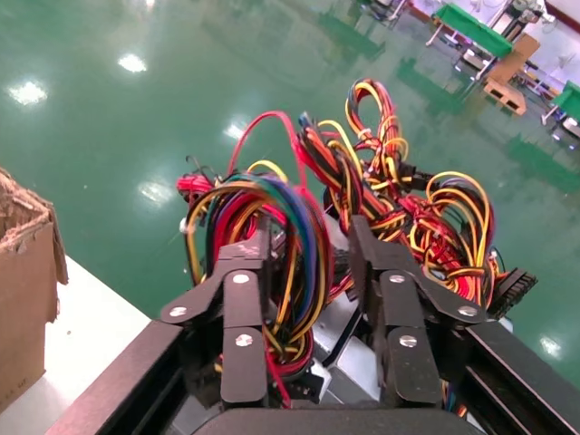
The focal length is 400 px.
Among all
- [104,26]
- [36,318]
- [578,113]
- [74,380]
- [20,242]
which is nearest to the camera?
[20,242]

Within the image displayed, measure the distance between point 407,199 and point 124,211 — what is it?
125.0 cm

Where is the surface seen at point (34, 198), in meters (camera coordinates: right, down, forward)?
(-0.184, -0.013, 0.281)

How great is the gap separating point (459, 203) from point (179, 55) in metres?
2.237

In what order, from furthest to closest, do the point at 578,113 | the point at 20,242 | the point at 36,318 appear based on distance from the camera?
the point at 578,113 > the point at 36,318 > the point at 20,242

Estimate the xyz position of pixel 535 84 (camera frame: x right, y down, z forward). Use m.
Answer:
(3.464, -1.878, 5.595)

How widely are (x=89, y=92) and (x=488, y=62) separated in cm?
519.2

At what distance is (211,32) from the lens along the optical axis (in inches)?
101.66

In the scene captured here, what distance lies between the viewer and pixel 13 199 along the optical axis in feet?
0.909

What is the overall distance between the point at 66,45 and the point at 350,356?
6.939ft

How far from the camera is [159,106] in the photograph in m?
1.828

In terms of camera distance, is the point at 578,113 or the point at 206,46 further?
the point at 578,113

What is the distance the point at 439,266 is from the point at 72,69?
1939 mm

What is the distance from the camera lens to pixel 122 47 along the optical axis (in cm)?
201.5

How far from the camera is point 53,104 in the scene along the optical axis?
156.1 cm

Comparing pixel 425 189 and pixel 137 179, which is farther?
pixel 137 179

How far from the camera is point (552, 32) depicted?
17.680 ft

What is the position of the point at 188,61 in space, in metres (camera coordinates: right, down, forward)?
(-0.569, -0.872, 2.202)

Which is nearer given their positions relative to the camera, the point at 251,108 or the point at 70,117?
the point at 70,117

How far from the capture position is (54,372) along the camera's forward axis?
453 millimetres

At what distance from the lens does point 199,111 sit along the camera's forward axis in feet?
6.351

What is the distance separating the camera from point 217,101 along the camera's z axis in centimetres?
206.0

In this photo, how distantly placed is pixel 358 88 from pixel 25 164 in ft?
4.416
